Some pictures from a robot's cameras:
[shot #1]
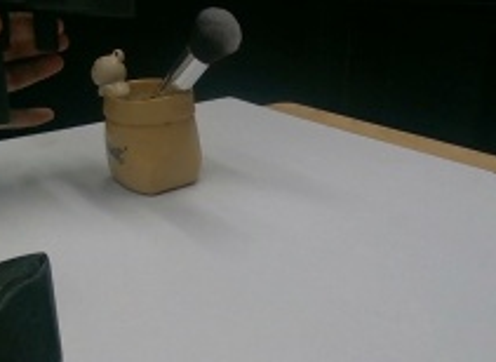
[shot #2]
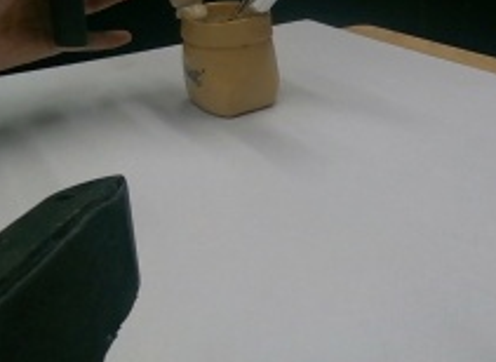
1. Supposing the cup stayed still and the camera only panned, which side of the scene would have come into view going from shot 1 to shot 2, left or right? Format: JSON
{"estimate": "left"}
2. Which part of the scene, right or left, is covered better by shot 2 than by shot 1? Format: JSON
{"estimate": "left"}
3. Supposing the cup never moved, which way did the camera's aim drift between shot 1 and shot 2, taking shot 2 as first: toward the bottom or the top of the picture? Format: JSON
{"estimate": "the top"}
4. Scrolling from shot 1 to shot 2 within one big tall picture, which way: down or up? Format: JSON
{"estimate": "down"}
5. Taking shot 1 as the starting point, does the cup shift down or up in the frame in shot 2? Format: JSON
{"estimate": "up"}
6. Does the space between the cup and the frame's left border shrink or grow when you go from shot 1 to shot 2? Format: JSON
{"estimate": "grow"}
